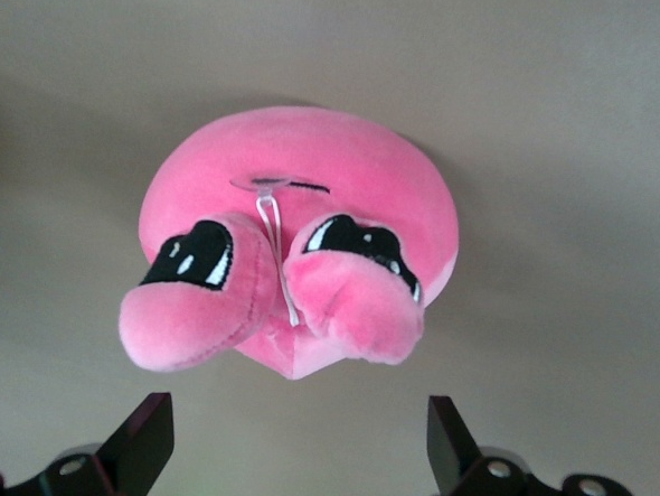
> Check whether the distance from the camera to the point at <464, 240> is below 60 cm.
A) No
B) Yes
B) Yes
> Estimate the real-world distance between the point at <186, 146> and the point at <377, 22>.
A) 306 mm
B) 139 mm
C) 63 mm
B) 139 mm
